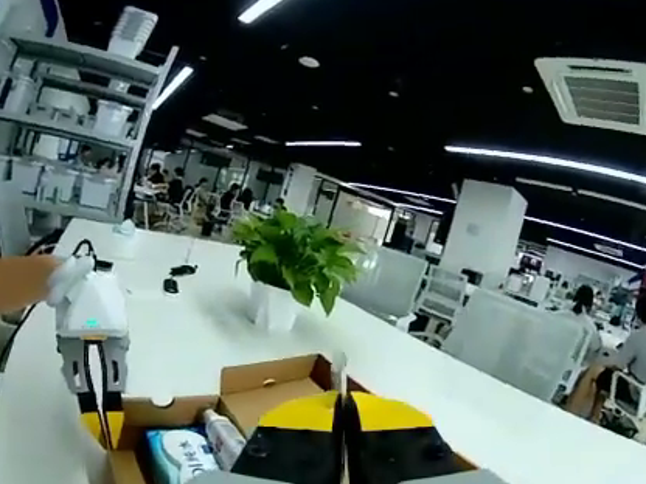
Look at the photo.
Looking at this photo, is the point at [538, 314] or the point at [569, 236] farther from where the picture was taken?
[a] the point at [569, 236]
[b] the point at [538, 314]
[a]
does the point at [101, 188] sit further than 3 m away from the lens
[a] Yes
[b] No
[b]
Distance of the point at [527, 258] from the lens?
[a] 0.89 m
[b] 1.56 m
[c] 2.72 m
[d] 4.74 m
[d]
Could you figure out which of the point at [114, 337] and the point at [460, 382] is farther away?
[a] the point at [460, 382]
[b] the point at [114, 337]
[a]
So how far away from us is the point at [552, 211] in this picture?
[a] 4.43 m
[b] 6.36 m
[a]
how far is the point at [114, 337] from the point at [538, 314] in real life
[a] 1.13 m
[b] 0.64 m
[a]
